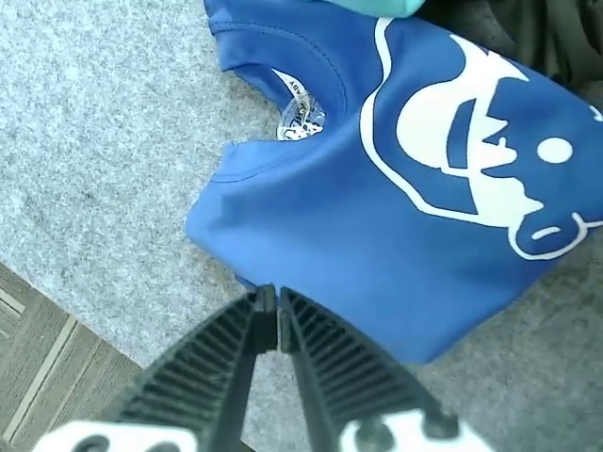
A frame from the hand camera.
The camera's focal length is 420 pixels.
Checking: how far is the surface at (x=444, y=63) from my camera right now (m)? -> Roughly 0.168 metres from the viewpoint.
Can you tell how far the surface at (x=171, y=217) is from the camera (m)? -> About 0.271 metres.
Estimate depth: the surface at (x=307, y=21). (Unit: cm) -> It's about 19.6 centimetres away.
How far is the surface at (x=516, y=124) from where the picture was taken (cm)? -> The surface at (x=516, y=124) sits about 17.2 centimetres away.
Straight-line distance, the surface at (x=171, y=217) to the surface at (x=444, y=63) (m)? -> The distance is about 0.182 metres.
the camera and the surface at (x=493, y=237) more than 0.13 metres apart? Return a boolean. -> true
